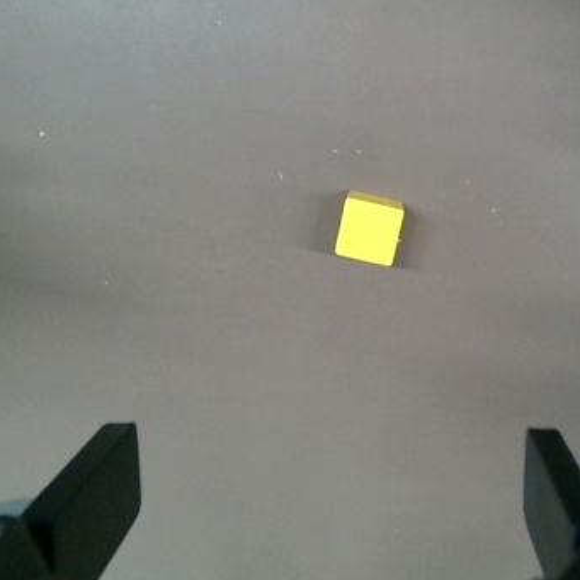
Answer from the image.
As far as I can tell, the block at x=369, y=228 is 22.2 inches from the camera.
